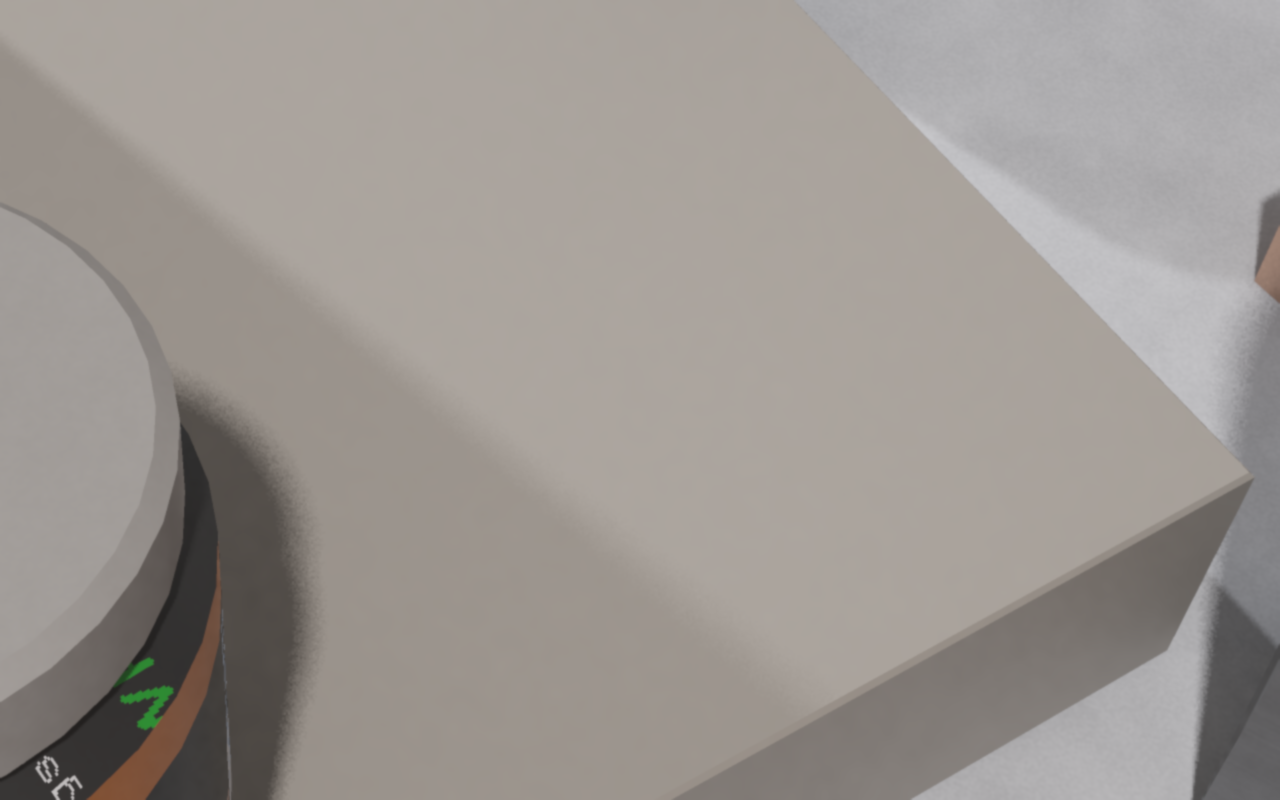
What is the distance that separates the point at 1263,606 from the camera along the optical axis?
403mm

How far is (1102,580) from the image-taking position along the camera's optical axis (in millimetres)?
351

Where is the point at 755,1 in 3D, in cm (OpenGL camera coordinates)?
(2.0, 6.7, -41.0)

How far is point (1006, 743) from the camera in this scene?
0.38 metres

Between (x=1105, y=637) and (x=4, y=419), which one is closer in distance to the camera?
(x=4, y=419)

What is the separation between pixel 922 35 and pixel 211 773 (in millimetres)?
281

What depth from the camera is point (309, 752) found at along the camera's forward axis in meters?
0.31

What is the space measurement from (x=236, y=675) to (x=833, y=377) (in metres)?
0.10

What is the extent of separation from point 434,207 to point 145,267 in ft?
0.15

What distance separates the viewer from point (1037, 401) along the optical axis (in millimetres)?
362

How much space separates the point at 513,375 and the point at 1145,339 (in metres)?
0.14

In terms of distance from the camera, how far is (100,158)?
372 mm

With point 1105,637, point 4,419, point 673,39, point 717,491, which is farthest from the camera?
point 673,39

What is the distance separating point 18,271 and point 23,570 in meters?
0.03

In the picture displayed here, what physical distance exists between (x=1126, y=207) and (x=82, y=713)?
0.29 m

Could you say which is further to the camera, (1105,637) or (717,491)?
(1105,637)

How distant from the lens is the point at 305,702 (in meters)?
0.32

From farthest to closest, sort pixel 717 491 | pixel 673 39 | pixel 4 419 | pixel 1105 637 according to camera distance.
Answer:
pixel 673 39 > pixel 1105 637 > pixel 717 491 > pixel 4 419

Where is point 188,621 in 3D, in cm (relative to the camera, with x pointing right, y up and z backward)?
(-4.2, -2.0, -22.3)

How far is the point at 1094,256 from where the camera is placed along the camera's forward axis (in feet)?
1.47

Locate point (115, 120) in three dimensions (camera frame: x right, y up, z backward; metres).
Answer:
(-0.082, 0.044, -0.378)

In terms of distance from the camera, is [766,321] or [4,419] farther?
[766,321]

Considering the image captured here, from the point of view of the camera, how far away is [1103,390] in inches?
14.34
